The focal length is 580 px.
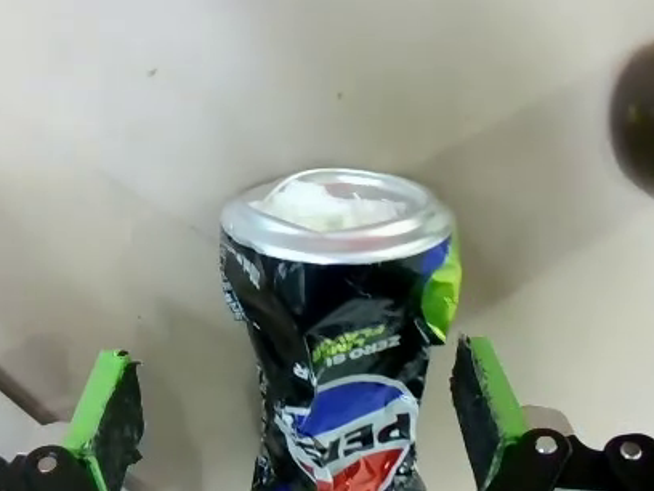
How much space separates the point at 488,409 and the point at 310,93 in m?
0.10

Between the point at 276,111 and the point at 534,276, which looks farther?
the point at 534,276

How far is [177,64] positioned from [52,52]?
36mm

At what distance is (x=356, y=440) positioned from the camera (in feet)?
0.49

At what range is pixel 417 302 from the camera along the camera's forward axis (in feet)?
0.45

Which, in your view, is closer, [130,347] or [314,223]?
[314,223]

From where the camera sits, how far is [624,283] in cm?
19.7

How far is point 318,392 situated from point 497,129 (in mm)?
93

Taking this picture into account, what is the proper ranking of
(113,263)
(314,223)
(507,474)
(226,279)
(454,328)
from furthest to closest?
1. (454,328)
2. (113,263)
3. (226,279)
4. (314,223)
5. (507,474)

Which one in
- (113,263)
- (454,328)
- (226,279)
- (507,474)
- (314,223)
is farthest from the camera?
(454,328)

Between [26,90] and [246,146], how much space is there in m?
0.07

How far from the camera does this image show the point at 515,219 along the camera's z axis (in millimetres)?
181

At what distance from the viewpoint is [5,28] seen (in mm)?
138

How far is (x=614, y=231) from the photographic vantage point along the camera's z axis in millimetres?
188

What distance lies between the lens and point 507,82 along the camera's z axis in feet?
0.53

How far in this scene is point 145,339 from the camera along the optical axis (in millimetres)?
182

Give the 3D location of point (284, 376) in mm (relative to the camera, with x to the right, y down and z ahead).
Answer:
(-10, 32, 138)

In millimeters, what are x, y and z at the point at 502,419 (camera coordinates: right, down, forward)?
(36, 35, 111)

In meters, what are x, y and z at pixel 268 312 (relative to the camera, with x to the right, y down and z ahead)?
(-0.013, 0.015, 0.131)

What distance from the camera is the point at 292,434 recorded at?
0.15m

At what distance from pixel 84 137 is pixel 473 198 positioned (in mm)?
118

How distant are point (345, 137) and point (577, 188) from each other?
0.263ft
